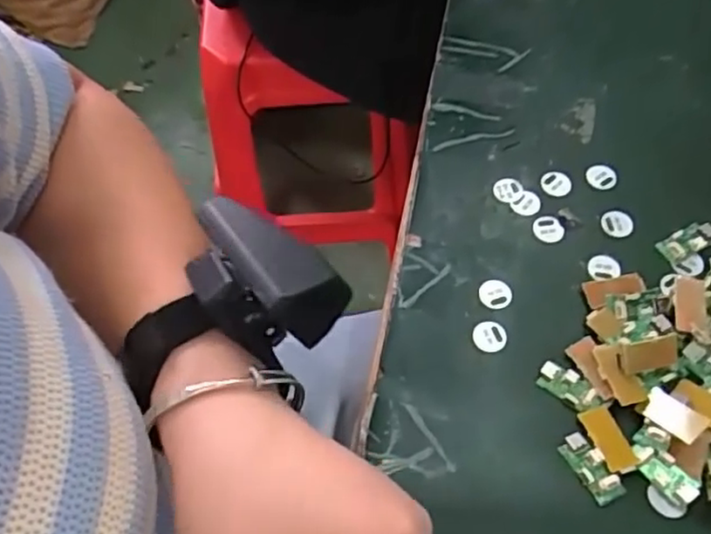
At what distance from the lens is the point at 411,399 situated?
0.323 metres

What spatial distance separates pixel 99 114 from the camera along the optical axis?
1.012ft

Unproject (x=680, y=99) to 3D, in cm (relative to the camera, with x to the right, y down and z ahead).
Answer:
(20.9, -10.7, 43.5)

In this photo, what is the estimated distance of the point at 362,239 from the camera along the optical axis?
45.22 inches

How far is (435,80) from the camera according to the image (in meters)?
0.434

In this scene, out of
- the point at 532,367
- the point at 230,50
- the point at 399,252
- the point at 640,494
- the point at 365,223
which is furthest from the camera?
the point at 365,223

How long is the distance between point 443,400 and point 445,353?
0.084ft

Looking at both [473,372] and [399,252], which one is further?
[399,252]

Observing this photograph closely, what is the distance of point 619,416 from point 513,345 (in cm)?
6.0

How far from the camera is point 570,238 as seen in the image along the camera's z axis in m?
0.375

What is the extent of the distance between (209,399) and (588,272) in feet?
0.750

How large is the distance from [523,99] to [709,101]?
0.120 m

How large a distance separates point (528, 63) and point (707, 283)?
186 millimetres

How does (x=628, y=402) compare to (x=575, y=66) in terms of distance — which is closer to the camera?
(x=628, y=402)

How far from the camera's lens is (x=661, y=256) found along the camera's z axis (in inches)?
14.59

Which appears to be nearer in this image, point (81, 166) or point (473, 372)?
point (81, 166)

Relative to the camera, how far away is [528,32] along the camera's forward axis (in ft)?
1.512

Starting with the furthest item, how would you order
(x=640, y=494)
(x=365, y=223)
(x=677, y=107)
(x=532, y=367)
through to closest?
(x=365, y=223) > (x=677, y=107) > (x=532, y=367) > (x=640, y=494)

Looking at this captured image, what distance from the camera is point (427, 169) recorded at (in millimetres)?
395

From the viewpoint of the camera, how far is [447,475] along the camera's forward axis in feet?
0.994

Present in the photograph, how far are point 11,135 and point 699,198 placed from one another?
357mm

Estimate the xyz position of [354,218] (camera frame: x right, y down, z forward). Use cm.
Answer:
(-0.1, -8.1, 111.9)

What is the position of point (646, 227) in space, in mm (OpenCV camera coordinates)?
(164, -22, 379)
